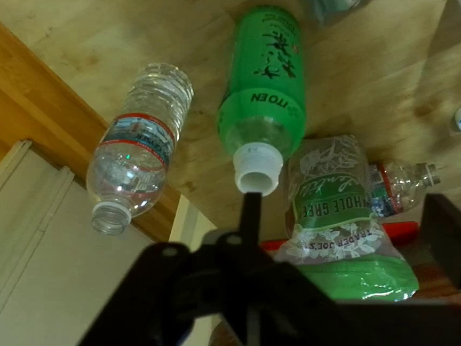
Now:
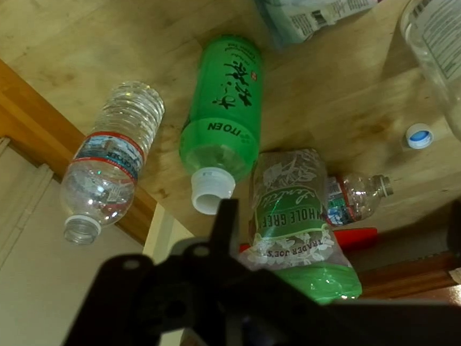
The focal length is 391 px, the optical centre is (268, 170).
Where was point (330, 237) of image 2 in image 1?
[378, 227]
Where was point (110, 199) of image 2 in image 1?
[139, 188]
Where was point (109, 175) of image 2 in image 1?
[138, 161]
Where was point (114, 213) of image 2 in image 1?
[144, 202]
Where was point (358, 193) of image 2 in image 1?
[402, 182]
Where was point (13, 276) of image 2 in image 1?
[36, 278]
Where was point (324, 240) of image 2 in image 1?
[373, 230]
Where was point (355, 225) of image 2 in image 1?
[396, 217]
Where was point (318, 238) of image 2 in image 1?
[367, 228]
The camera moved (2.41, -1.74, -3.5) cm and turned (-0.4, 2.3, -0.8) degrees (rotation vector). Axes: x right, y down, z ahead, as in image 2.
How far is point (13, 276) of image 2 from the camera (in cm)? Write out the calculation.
In image 1: (36, 278)
Lens distortion: small
Corrected for the turn = (36, 278) rotated by (0.4, -2.3, 0.8) degrees = (13, 274)
Disparity in y = 274 − 276 = -2 px, too small to triangulate
Depth by eye ≈ 158.7 cm
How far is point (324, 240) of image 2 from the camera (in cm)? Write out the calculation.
In image 1: (373, 230)
Lens distortion: small
Corrected for the turn = (373, 230) rotated by (0.4, -2.3, 0.8) degrees = (355, 228)
Disparity in x = 355 − 324 = 31 px
Pixels from centre = 355 − 268 = 87 px
Depth = (focal length × move right − pixels from centre × move ahead) / disparity = (391 × 2.41 − 87 × (-3.5)) / 31 = (942.31 − (-304.5)) / 31 = 1246.81 / 31 = 40.2 cm
